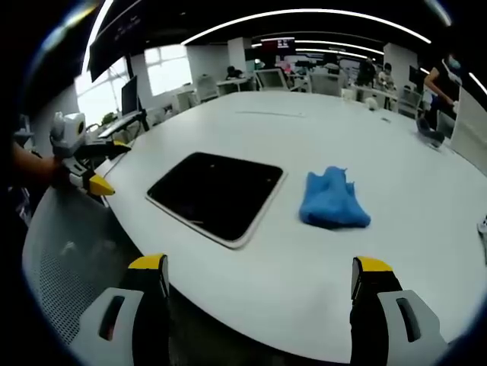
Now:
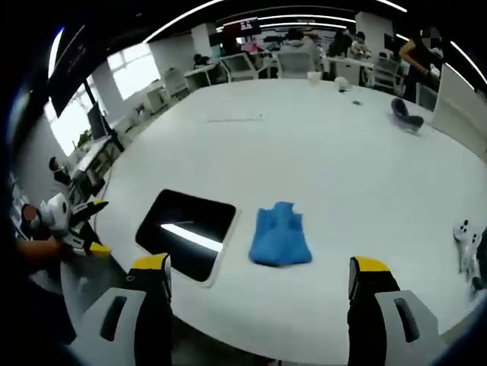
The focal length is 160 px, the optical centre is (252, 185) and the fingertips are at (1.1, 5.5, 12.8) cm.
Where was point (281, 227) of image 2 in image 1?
[337, 186]
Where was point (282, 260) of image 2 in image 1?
[341, 216]
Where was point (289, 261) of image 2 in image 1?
[348, 219]
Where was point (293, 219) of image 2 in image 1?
[346, 185]
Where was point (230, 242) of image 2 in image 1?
[275, 200]
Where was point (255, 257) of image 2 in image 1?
[308, 212]
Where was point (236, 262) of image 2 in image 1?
[280, 221]
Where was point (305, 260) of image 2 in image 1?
[364, 222]
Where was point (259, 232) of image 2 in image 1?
[311, 192]
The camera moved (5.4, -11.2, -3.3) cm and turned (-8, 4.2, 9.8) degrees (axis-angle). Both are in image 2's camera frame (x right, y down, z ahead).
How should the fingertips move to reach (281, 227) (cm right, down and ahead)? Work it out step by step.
In image 1: (337, 186)
Lens distortion: small
With the camera's turn undone = (337, 186) rotated by (8, -4.2, -9.8) degrees = (321, 151)
Disparity in y = 151 - 227 = -76 px
Pixels from centre = 151 - 185 = -34 px
Depth = (focal length * move down - pixels from centre * move ahead) / disparity = (160 * (-11.2) - (-34) * (-3.3)) / (-76) = (-1792 - 112.2) / (-76) = -1904.2 / (-76) = 25.1 cm
Right of the camera ~ 4.7 cm
Down from the camera ~ 6.7 cm
Offset = (right, down, depth) - fingertips = (4.7, 6.7, 25.1) - (1.1, 5.5, 12.8) = (3.6, 1.2, 12.3) cm
Between the fingers? no
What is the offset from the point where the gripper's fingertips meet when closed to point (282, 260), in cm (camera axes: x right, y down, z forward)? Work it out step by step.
In image 1: (341, 216)
Lens distortion: significant, but it mostly cancels in the depth
With the camera's turn undone = (341, 216) rotated by (8, -4.2, -9.8) degrees = (327, 179)
Disparity in y = 179 - 260 = -81 px
Pixels from centre = 179 - 185 = -6 px
Depth = (focal length * move down - pixels from centre * move ahead) / disparity = (160 * (-11.2) - (-6) * (-3.3)) / (-81) = (-1792 - 19.8) / (-81) = -1811.8 / (-81) = 22.4 cm
Right of the camera ~ 4.6 cm
Down from the camera ~ 11.5 cm
Offset = (right, down, depth) - fingertips = (4.6, 11.5, 22.4) - (1.1, 5.5, 12.8) = (3.5, 6.0, 9.6) cm
Between the fingers? no
